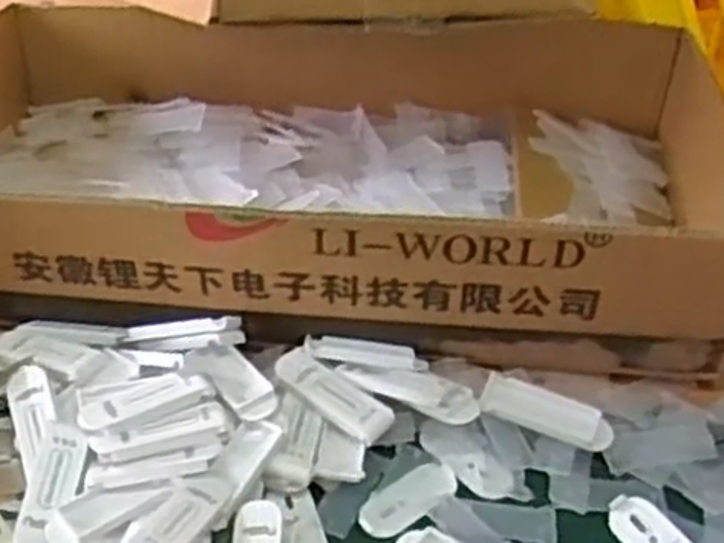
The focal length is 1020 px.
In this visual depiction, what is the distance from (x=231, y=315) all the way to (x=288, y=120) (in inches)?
7.64

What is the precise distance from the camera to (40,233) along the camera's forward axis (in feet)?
1.51

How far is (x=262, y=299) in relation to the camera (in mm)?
472

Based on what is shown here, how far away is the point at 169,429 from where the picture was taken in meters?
0.42

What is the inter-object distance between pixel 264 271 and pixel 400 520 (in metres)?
0.12

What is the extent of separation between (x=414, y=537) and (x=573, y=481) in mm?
76

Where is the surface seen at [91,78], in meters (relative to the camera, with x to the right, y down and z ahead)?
(-0.172, -0.123, 0.638)

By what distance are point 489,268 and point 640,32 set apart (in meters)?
0.23

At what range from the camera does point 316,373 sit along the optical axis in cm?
46.0

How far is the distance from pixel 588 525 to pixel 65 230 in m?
0.26

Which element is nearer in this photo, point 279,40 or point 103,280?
point 103,280

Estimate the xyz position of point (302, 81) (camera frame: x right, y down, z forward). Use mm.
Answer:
(-39, -122, 656)

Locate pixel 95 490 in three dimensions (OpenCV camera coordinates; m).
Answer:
(-0.108, 0.089, 0.404)

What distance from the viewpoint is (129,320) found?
487mm

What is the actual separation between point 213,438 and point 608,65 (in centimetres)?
34.5

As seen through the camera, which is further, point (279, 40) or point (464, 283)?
point (279, 40)

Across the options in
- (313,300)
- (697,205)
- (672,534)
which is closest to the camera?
(672,534)

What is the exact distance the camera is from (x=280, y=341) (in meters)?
0.49

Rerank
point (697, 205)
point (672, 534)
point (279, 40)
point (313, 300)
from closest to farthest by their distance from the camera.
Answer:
point (672, 534) → point (313, 300) → point (697, 205) → point (279, 40)

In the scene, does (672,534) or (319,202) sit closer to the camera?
(672,534)

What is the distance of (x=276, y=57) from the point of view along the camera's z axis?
2.117ft

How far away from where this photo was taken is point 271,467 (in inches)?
16.81

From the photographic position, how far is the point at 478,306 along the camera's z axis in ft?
1.52
